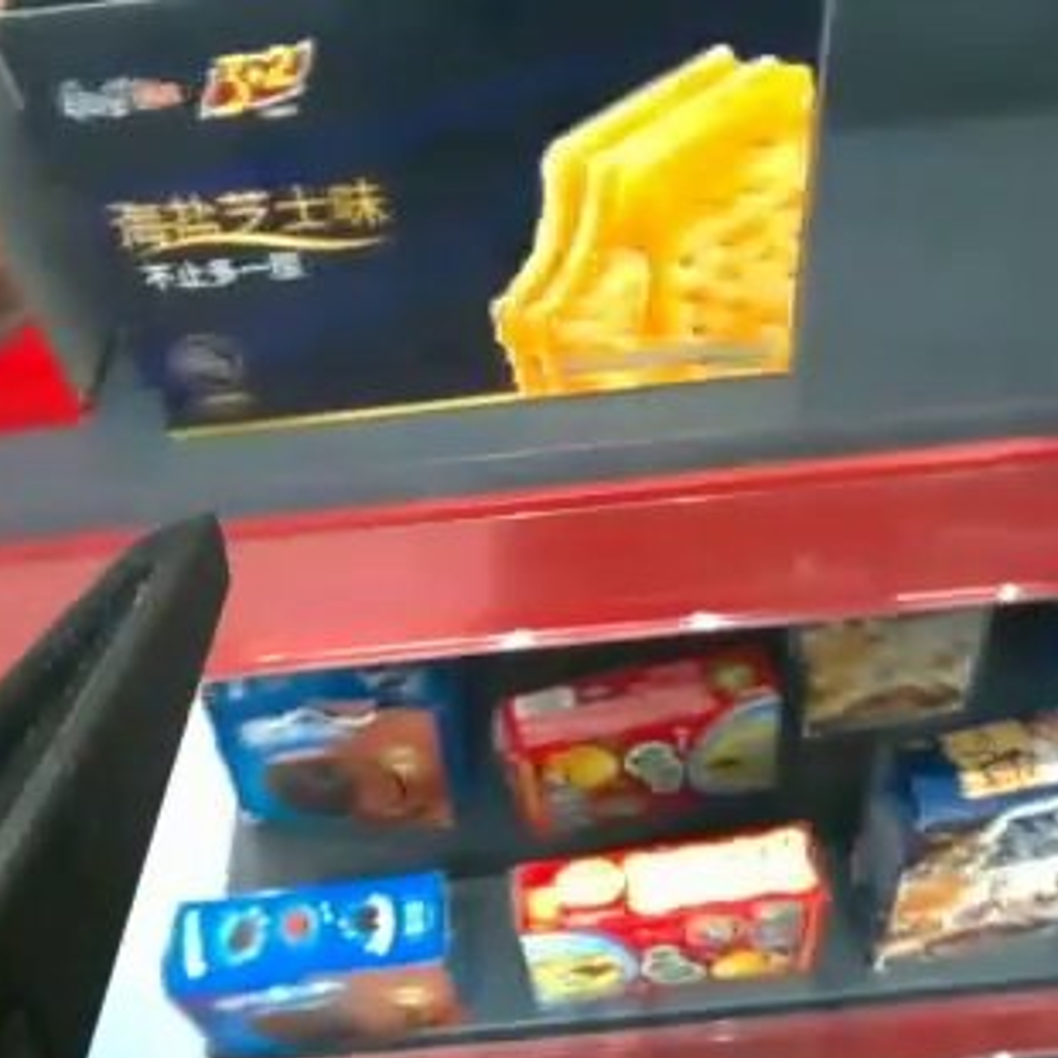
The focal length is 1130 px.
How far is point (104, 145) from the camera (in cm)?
22.4
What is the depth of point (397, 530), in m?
0.270
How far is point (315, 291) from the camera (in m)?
0.252
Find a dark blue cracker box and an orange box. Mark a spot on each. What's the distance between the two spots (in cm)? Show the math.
Dark blue cracker box: pixel (308, 967), depth ≈ 54.3 cm
Orange box: pixel (701, 909), depth ≈ 55.4 cm
Offset across the image ≈ 19.2 cm
Depth offset = 55.4 - 54.3 = 1.1 cm
Straight-line distance = sqrt(offset across the image^2 + depth offset^2) = sqrt(19.2^2 + 1.1^2) = 19.2 cm
